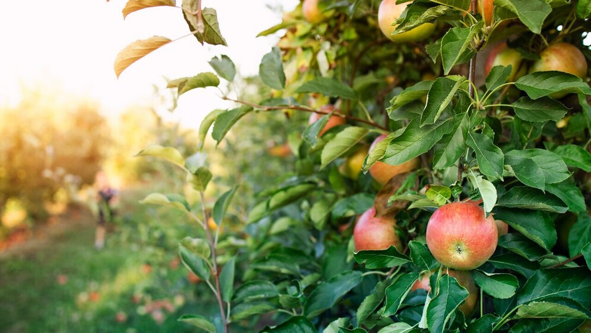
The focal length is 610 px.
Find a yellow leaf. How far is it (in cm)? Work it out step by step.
Location: (137, 52)
Endpoints: (114, 65), (165, 37)
Apparent size = sqrt((165 - 114)^2 + (65 - 37)^2) = 58 px
Physical size ≈ 6.9 cm
Distance from the camera = focal length * physical size / apparent size = 610 * 6.9 / 58 = 72.6 cm
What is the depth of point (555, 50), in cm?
77.4
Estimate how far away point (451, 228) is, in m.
0.65
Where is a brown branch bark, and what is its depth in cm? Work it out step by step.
Location: (303, 109)
Endpoints: (221, 98), (387, 129)
Apparent size = sqrt((387 - 221)^2 + (129 - 98)^2) = 169 px
Physical size ≈ 23.6 cm
Distance from the camera = focal length * physical size / apparent size = 610 * 23.6 / 169 = 85.2 cm
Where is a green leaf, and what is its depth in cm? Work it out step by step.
Location: (415, 141)
Endpoints: (381, 159), (451, 120)
Apparent size = sqrt((451 - 381)^2 + (159 - 120)^2) = 80 px
Physical size ≈ 8.5 cm
Distance from the camera = focal length * physical size / apparent size = 610 * 8.5 / 80 = 64.8 cm
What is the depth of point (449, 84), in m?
0.62
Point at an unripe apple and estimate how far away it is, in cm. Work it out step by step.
Location: (461, 236)
Endpoints: (428, 223), (495, 249)
Apparent size = sqrt((495 - 428)^2 + (249 - 223)^2) = 72 px
Physical size ≈ 7.7 cm
Distance from the camera = focal length * physical size / apparent size = 610 * 7.7 / 72 = 65.2 cm
